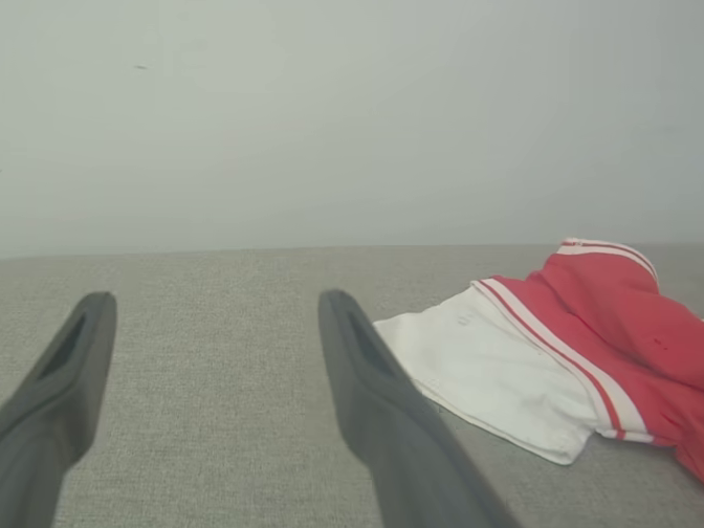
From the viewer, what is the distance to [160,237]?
2.196ft

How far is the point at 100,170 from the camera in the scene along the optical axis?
2.017 ft

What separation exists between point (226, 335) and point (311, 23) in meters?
0.409

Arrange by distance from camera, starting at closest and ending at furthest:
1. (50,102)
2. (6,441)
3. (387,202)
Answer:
(6,441)
(50,102)
(387,202)

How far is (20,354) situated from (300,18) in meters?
0.470

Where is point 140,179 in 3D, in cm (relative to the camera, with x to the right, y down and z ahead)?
(-27.3, -11.2, 62.9)

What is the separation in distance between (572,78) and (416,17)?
20.6 cm

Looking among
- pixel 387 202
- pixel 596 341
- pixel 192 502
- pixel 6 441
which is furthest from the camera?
pixel 387 202

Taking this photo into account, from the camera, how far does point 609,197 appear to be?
0.755 metres

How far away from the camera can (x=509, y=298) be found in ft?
1.305

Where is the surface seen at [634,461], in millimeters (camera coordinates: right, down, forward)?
(138, 98, 282)

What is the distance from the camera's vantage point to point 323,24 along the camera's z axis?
0.593m

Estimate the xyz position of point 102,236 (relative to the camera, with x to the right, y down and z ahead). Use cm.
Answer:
(-34.2, -4.0, 65.5)

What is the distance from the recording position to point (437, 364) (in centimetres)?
33.1

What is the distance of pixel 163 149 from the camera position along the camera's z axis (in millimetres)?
618

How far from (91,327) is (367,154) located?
608mm

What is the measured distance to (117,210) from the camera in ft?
2.104

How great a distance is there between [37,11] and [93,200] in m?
0.235

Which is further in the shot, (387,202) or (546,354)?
(387,202)

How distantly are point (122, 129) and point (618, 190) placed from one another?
0.649 m

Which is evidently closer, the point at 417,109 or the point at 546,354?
the point at 546,354

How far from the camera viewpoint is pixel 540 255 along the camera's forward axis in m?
0.511

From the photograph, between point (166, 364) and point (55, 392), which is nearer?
point (55, 392)
